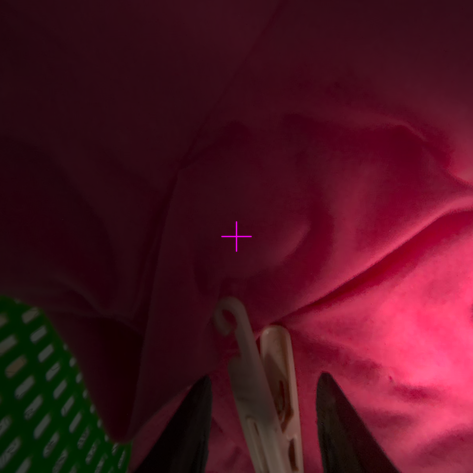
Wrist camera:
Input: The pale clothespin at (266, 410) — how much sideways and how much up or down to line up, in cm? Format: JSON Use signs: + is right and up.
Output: {"right_cm": 0.2, "up_cm": 0.0}
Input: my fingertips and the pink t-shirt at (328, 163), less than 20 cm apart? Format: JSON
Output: {"result": true}
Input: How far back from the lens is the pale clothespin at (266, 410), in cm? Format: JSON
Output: {"result_cm": 8.8}
